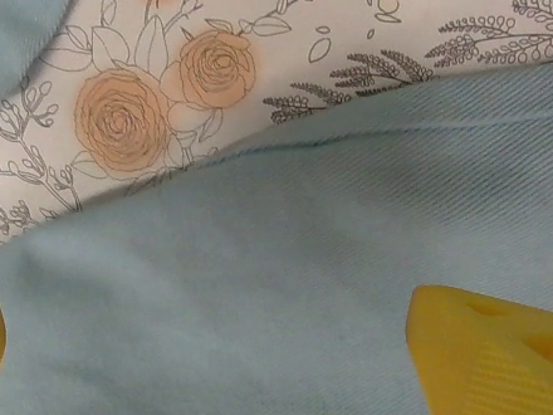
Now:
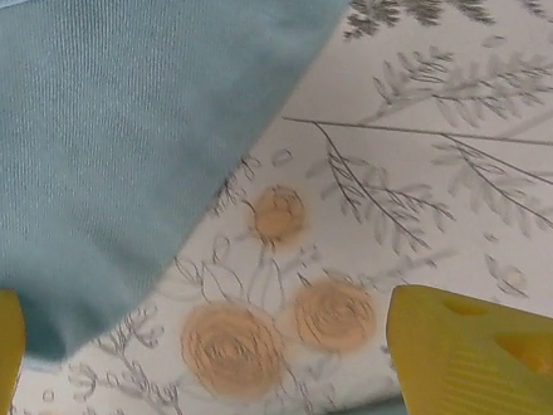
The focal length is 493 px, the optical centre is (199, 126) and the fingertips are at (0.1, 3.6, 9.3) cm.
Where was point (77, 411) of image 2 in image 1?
out of view
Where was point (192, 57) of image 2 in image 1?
out of view
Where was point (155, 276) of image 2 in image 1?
[46, 45]
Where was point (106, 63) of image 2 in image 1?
out of view
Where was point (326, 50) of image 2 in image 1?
out of view
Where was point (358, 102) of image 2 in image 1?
out of view
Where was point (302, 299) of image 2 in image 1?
[185, 56]
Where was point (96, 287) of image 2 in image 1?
out of view
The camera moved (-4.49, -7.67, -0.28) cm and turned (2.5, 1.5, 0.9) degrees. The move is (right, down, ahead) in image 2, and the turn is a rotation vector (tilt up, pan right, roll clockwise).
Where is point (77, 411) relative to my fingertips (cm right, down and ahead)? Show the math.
In image 1: out of view, so can't triangulate
Depth ~ 20.7 cm
Right of the camera ~ -5.2 cm
Down from the camera ~ 12.1 cm
From the fingertips = (right, down, depth) - fingertips = (-5.2, 12.1, 20.7) - (0.1, 3.6, 9.3) = (-5.3, 8.5, 11.4) cm
Between the fingers? no
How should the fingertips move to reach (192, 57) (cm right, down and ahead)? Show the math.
In image 1: out of view, so can't triangulate
Depth ~ 16.9 cm
Right of the camera = (x - centre x) * depth / focal length = (192 - 199) * 16.9 / 493 = -0.2 cm
Down from the camera = (y - centre y) * depth / focal length = (57 - 126) * 16.9 / 493 = -2.4 cm
From the fingertips = (right, down, depth) - fingertips = (-0.2, -2.4, 16.9) - (0.1, 3.6, 9.3) = (-0.3, -6.0, 7.6) cm
Between the fingers? no
